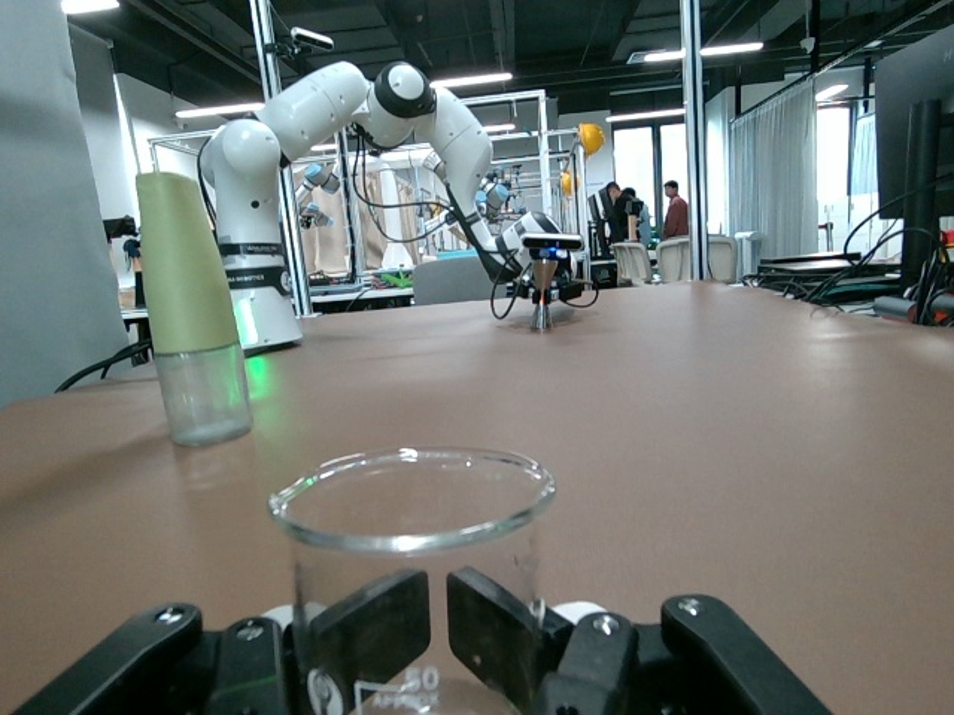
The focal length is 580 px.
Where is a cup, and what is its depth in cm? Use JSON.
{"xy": [425, 566], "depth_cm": 9.7}
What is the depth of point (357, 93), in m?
1.129
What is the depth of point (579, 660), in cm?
10.3
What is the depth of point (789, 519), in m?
0.292
